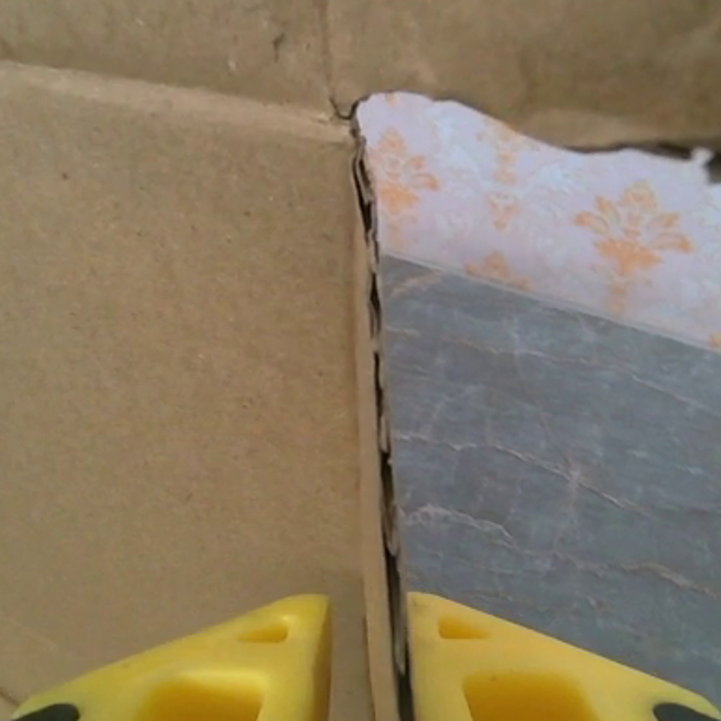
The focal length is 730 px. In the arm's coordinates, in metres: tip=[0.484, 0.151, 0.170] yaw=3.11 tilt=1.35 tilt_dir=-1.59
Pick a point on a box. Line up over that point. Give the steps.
Box: at (120, 219)
Spot straight below the gripper: below the picture
Error right in the picture ≈ -0.026 m
Error up in the picture ≈ 0.028 m
Picture right, in the arm's axes = (cos(yaw), sin(yaw)) = (cos(3.11), sin(3.11)) = (-1.000, 0.032)
Picture up, in the arm's axes = (-sin(yaw), cos(yaw)) = (-0.032, -1.000)
Move = error right * picture right + error up * picture up = -0.026 * (-1.000, 0.032) + 0.028 * (-0.032, -1.000) = (0.025, -0.029) m
Target = tip + move = (0.484, 0.151) + (0.025, -0.029) = (0.509, 0.122) m
Distance to move = sqrt(0.025^2 + (-0.029)^2) = 0.038 m
Lined up already (within 0.02 m)? 0.038 >= 0.02, so no
